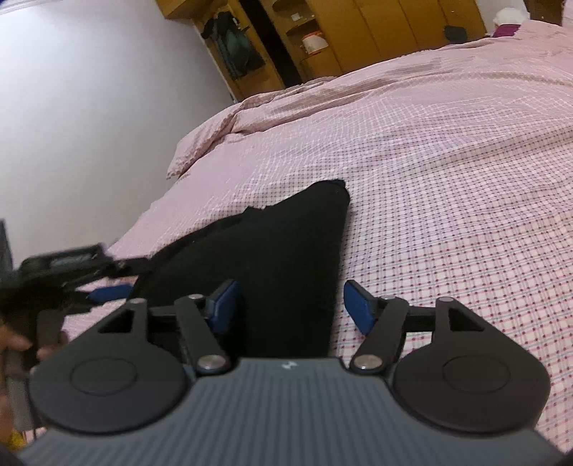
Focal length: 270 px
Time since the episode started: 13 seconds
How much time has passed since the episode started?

13 seconds

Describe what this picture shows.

A black gripper is at a dark piece of cloth lying on a pale, textured bedspread, with a wooden headboard or frame and some dark items in the background.

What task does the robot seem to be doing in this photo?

It seems to be handling a piece of dark cloth on a bed.

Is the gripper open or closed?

It looks open.

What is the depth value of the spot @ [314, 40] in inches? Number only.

89.0

